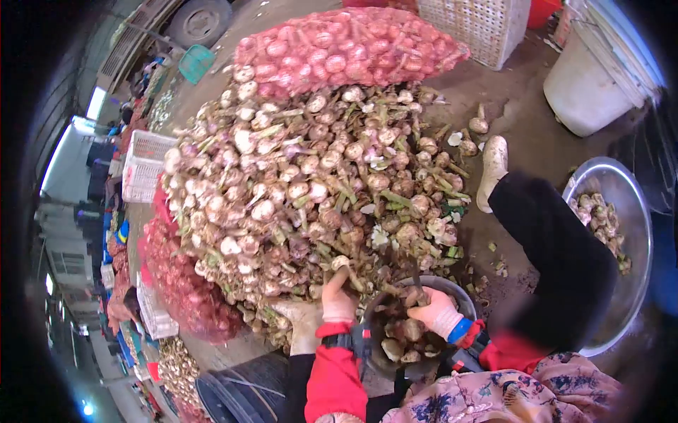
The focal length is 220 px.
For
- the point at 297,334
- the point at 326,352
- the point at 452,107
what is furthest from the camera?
the point at 452,107

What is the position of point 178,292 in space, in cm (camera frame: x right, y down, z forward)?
(-70.4, 29.0, 59.8)

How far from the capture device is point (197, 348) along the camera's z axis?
112.5 centimetres

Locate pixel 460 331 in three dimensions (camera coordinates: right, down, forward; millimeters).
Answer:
(180, 202, 321)

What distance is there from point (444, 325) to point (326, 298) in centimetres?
24.1

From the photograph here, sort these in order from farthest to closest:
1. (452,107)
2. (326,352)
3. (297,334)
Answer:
(452,107) > (297,334) > (326,352)

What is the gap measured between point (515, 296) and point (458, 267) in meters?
0.237

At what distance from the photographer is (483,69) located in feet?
2.032

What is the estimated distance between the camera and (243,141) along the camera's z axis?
445mm

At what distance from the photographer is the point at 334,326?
39.3 cm

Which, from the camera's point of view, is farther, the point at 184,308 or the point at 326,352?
the point at 184,308

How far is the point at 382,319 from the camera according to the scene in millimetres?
570

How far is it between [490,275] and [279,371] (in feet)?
2.638

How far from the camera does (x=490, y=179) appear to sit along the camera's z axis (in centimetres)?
50.1

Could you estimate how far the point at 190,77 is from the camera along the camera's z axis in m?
1.546

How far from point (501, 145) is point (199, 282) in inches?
44.95

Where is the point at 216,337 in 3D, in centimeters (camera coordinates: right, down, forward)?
(-62.4, 52.3, 69.7)

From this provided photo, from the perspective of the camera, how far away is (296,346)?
1.749ft

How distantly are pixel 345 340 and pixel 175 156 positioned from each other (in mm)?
559

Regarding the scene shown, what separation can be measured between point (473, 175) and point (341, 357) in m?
0.616

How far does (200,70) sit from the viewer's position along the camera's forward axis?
1.453 metres

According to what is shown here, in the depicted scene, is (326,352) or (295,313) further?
(295,313)
